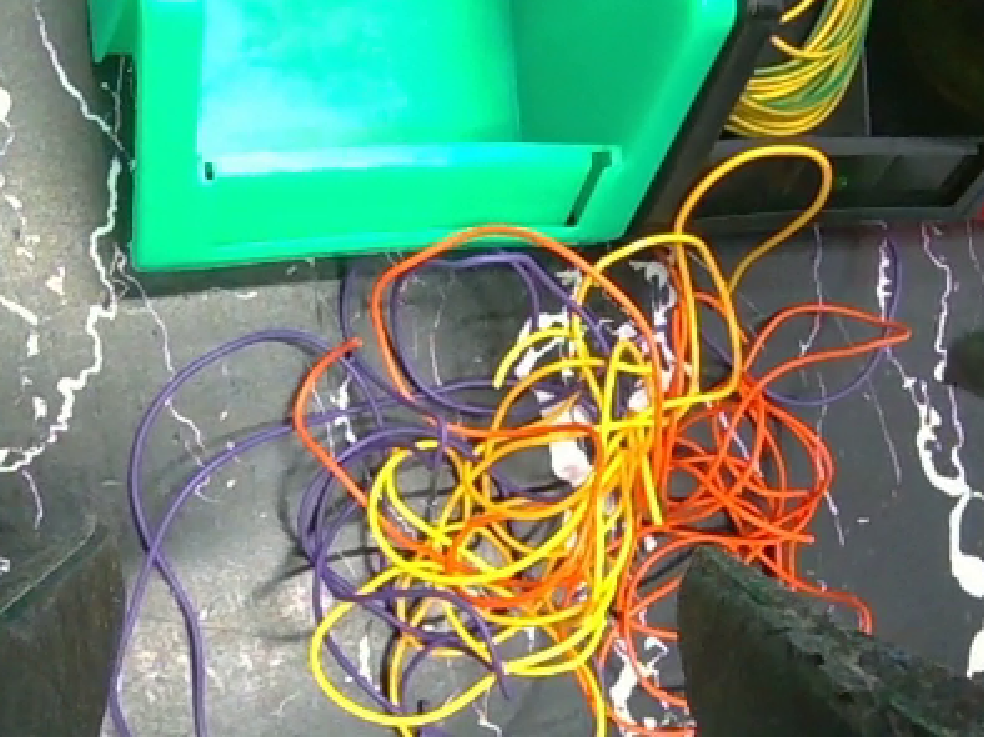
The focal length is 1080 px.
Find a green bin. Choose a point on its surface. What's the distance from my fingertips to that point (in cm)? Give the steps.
Where the fingertips would meet: at (390, 566), depth ≈ 14.9 cm
Green bin: at (415, 8), depth ≈ 27.8 cm
Forward = object depth - fingertip depth = 27.8 - 14.9 = 12.9 cm
Right of the fingertips ≈ 0.4 cm
Down from the fingertips ≈ -12.8 cm
Distance = sqrt(forward^2 + right^2 + down^2) = sqrt(12.9^2 + 0.4^2 + (-12.8)^2) = 18.2 cm
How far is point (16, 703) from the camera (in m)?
0.11
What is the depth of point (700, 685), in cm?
13.6
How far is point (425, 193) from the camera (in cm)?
23.9
